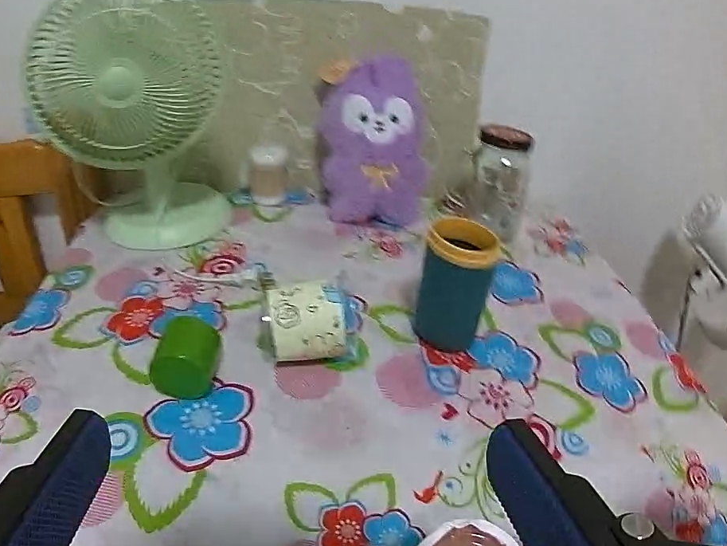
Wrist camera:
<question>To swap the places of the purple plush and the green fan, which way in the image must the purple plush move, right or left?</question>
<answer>left</answer>
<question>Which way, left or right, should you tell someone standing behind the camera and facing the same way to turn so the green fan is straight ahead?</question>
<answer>left</answer>
